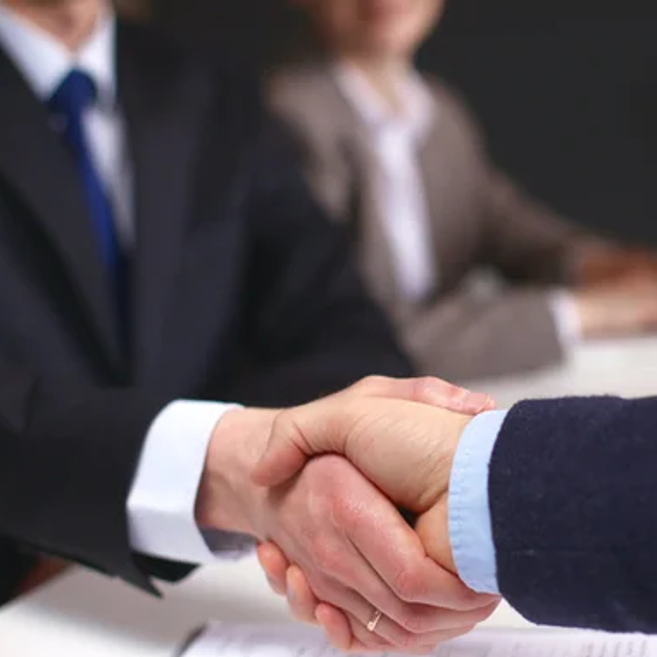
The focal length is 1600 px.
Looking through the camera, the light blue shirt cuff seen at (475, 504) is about 76 cm away.
